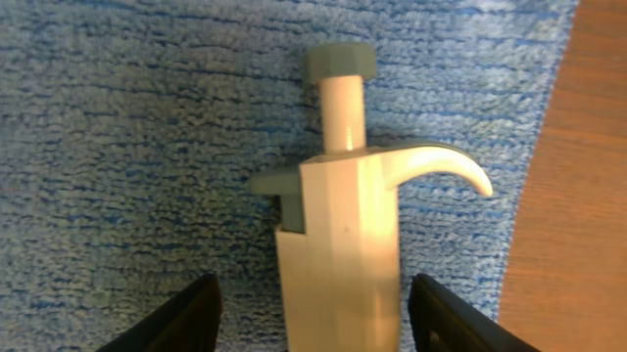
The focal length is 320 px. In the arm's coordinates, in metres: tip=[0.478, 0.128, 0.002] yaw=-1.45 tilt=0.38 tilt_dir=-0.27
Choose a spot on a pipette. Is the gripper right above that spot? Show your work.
Pipette: at (338, 254)
Spot straight below the gripper: (307, 294)
Offset right in the picture ≈ 0.006 m
Offset up in the picture ≈ 0.018 m
Picture right, in the arm's axes = (cos(yaw), sin(yaw)) = (cos(-1.45), sin(-1.45)) = (0.121, -0.993)
Picture up, in the arm's axes = (-sin(yaw), cos(yaw)) = (0.993, 0.121)
Move = offset right × picture right + offset up × picture up = 0.006 × (0.121, -0.993) + 0.018 × (0.993, 0.121) = (0.019, -0.004) m
Target = tip + move = (0.478, 0.128) + (0.019, -0.004) = (0.497, 0.124) m
Length of the move = √(0.019² + (-0.004)²) = 0.019 m
Lined up (within 0.02 m)? 0.019 < 0.02, so yes
